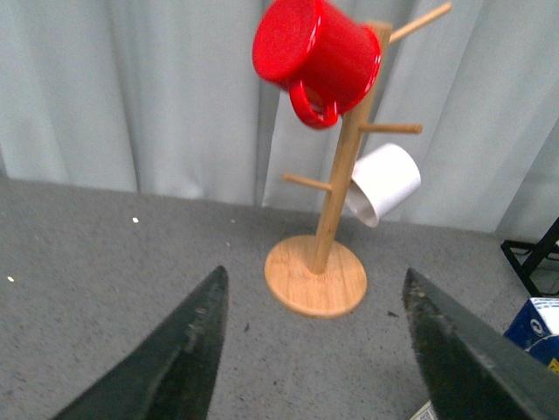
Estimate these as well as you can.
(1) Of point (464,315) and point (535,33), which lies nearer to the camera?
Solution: Point (464,315).
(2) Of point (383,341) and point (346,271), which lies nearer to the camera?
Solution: Point (383,341).
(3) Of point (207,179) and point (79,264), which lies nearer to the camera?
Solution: Point (79,264).
